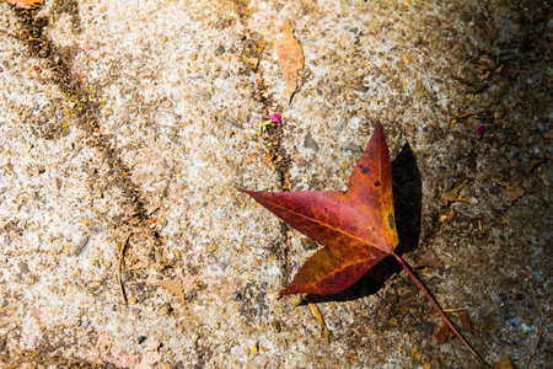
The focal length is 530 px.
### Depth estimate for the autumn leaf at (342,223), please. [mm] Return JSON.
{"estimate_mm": 189}

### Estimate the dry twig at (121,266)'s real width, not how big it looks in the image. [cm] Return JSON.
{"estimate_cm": 0.2}

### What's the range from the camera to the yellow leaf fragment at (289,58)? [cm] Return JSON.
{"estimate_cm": 22.7}

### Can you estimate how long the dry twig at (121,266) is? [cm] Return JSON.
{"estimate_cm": 2.8}

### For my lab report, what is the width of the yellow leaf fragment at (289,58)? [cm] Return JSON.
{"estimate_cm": 1.1}

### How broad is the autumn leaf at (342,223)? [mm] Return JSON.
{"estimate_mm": 61}

